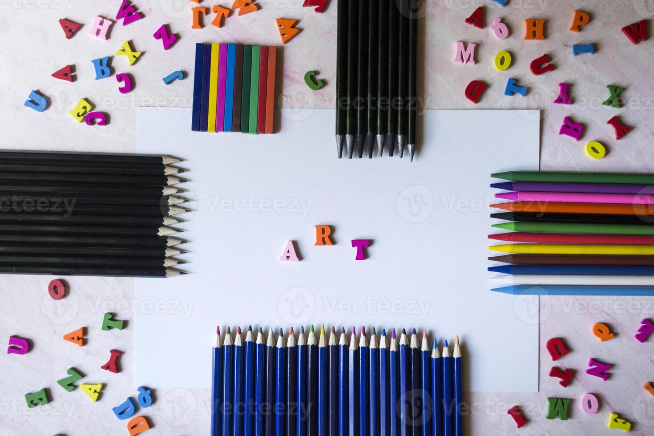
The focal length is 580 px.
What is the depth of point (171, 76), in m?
0.445
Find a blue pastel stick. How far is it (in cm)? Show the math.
Location: (229, 86)
Edge pixels: (228, 131), (232, 44)
Size in the image = √((232 − 228)² + (131 − 44)²) = 87 px
Actual size ≈ 6.6 cm
Depth = focal length × actual size ÷ size in the image = 580 × 6.6 ÷ 87 = 44.0 cm
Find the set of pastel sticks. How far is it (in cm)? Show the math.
Location: (234, 88)
Edge pixels: (230, 131), (238, 44)
Size in the image = √((238 − 230)² + (131 − 44)²) = 87 px
Actual size ≈ 6.6 cm
Depth = focal length × actual size ÷ size in the image = 580 × 6.6 ÷ 87 = 44.0 cm
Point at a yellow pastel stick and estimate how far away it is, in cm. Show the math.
Location: (213, 88)
Edge pixels: (211, 131), (215, 44)
Size in the image = √((215 − 211)² + (131 − 44)²) = 87 px
Actual size ≈ 6.6 cm
Depth = focal length × actual size ÷ size in the image = 580 × 6.6 ÷ 87 = 44.0 cm
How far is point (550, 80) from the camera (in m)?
0.451
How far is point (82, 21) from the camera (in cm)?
45.1
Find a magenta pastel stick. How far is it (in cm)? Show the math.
Location: (221, 88)
Edge pixels: (220, 131), (223, 44)
Size in the image = √((223 − 220)² + (131 − 44)²) = 87 px
Actual size ≈ 6.6 cm
Depth = focal length × actual size ÷ size in the image = 580 × 6.6 ÷ 87 = 44.0 cm
